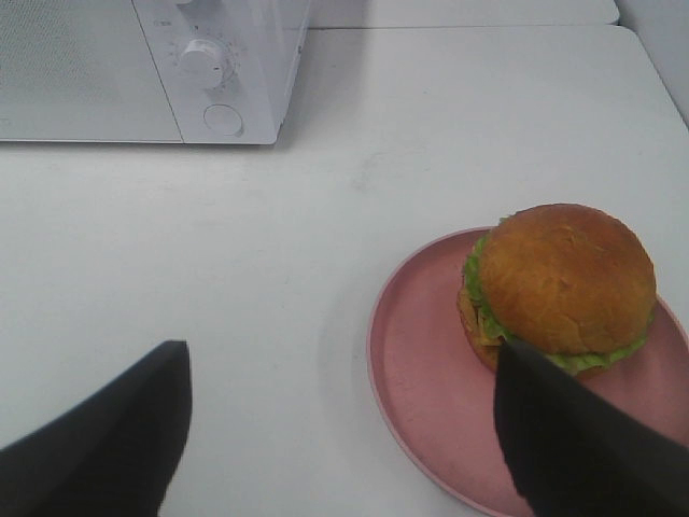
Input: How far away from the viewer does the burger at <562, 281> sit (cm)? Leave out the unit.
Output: 30.1
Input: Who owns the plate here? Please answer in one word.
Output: Unknown
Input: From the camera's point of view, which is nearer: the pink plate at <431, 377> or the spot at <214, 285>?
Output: pink plate at <431, 377>
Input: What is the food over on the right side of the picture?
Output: It's a burger with lettuce in a browned bun.
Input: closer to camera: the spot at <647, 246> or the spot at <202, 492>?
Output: spot at <202, 492>
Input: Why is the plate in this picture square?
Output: The plate isn't square; it's round.
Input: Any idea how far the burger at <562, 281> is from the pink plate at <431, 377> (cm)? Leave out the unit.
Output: 11.8
